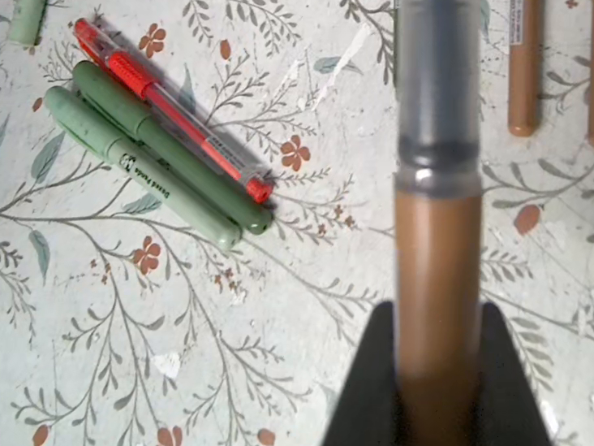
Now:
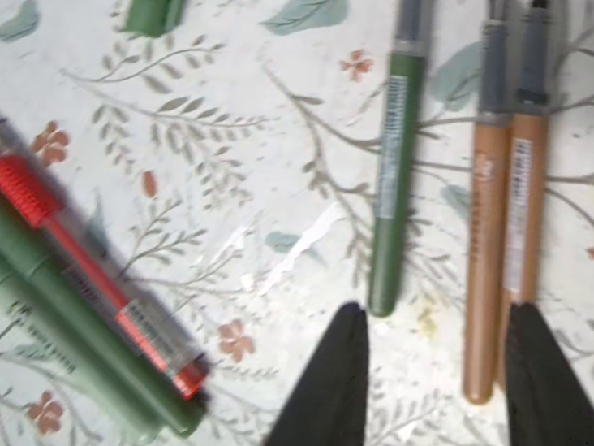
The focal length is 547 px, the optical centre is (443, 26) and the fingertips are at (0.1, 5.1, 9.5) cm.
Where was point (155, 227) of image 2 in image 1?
[229, 81]
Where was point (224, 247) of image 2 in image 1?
[282, 81]
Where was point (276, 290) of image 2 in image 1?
[324, 103]
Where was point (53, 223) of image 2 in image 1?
[154, 92]
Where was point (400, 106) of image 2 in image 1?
out of view
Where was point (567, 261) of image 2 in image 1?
[553, 16]
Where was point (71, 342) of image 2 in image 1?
[166, 175]
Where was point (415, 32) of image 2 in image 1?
out of view
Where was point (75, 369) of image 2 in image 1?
[169, 195]
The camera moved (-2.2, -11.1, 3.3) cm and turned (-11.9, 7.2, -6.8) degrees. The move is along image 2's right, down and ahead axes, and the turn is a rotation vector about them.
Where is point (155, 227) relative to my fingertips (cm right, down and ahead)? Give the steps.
In image 1: (229, 81)
Lens distortion: small
With the camera's turn undone = (229, 81) rotated by (11.9, -7.2, 6.8) degrees = (145, -65)
Parallax in y = -65 − 227 = -292 px
Pixels from centre = -65 − 26 = -91 px
Depth = (focal length × move down − pixels from centre × move ahead) / parallax = (547 × (-11.1) − (-91) × 3.3) / (-292) = (-6071.7 − (-300.3)) / (-292) = -5771.4 / (-292) = 19.8 cm
Right of the camera ≈ -10.4 cm
Down from the camera ≈ 6.8 cm
From the fingertips = (right, down, depth) − fingertips = (-10.4, 6.8, 19.8) − (0.1, 5.1, 9.5) = (-10.5, 1.7, 10.3) cm
Between the fingers? no
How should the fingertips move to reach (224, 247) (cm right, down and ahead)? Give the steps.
In image 1: (282, 81)
Lens distortion: small
With the camera's turn undone = (282, 81) rotated by (11.9, -7.2, 6.8) degrees = (204, -58)
Parallax in y = -58 − 247 = -305 px
Pixels from centre = -58 − 26 = -84 px
Depth = (focal length × move down − pixels from centre × move ahead) / parallax = (547 × (-11.1) − (-84) × 3.3) / (-305) = (-6071.7 − (-277.2)) / (-305) = -5794.5 / (-305) = 19.0 cm
Right of the camera ≈ -7.6 cm
Down from the camera ≈ 7.2 cm
From the fingertips = (right, down, depth) − fingertips = (-7.6, 7.2, 19.0) − (0.1, 5.1, 9.5) = (-7.7, 2.1, 9.5) cm
Between the fingers? no
